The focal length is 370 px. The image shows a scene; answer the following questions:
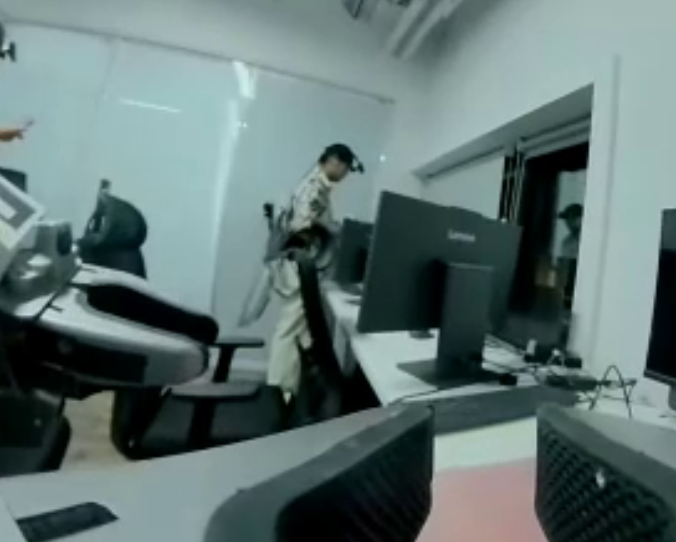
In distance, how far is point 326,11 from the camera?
9.426 feet

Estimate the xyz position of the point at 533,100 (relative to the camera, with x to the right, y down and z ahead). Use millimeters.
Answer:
(846, -782, 1432)

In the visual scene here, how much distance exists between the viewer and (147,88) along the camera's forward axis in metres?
2.819

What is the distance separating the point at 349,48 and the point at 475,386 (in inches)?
119.77

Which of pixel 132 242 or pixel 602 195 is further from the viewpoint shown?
pixel 132 242

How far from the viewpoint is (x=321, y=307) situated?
125.2cm

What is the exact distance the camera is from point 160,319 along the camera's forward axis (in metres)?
0.280

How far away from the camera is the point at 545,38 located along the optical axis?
4.504ft

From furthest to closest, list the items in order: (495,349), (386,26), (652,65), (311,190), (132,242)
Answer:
(386,26) > (311,190) > (132,242) > (495,349) > (652,65)

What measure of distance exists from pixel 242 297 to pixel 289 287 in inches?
38.44

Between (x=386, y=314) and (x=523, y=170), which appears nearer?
(x=386, y=314)

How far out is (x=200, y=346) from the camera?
9.56 inches

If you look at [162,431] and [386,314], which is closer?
[386,314]

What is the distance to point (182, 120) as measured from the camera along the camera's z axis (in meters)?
2.905

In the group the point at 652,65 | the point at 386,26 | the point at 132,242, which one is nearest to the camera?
the point at 652,65

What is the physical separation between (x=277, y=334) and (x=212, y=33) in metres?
2.360

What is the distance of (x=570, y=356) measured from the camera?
0.912m

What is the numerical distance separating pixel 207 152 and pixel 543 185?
249.1 centimetres

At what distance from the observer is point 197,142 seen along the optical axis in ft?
9.688

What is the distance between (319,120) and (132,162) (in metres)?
1.499

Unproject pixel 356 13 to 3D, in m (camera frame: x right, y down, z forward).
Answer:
(0.026, -2.170, 2.847)

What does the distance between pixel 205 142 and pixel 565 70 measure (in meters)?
2.633

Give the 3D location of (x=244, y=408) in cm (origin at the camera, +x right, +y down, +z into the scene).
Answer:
(-33.5, 47.1, 134.2)
